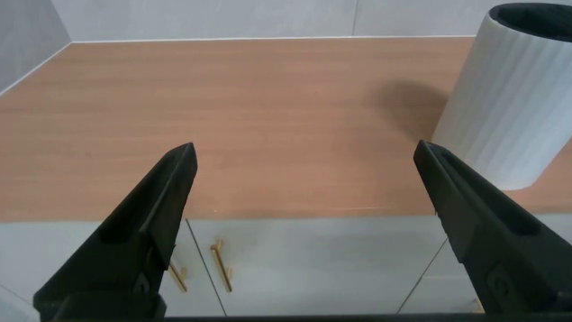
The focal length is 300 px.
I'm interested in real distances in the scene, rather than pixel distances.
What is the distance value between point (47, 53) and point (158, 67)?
0.306 metres

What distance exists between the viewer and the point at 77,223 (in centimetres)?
39.3

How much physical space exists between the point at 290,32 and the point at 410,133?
1.613 ft

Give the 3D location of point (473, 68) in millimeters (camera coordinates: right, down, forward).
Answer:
(243, -121, 380)

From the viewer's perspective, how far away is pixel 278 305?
699 millimetres

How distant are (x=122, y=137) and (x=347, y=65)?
535mm

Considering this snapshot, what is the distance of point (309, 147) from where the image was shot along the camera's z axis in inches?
19.67

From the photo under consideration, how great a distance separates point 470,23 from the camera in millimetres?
845

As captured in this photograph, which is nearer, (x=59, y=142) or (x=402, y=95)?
(x=59, y=142)

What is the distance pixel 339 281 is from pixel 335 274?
4.1 centimetres

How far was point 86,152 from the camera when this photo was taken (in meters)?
0.486

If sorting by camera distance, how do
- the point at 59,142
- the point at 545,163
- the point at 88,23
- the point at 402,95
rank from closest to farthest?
the point at 545,163 → the point at 59,142 → the point at 402,95 → the point at 88,23

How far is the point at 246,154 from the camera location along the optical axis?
484 millimetres

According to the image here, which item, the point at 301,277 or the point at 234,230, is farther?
the point at 301,277

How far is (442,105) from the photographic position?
606mm

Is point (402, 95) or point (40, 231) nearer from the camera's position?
point (40, 231)

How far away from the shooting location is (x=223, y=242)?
45.9 centimetres

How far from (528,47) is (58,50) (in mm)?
1005

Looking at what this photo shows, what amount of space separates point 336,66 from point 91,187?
0.582 meters

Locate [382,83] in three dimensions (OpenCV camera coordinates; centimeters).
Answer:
(21.9, -17.6, 67.2)

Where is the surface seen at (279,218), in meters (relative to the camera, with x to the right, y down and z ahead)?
(-0.009, 0.078, 0.398)

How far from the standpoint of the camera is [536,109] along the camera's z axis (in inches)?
13.32

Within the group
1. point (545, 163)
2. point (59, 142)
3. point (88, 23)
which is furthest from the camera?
point (88, 23)
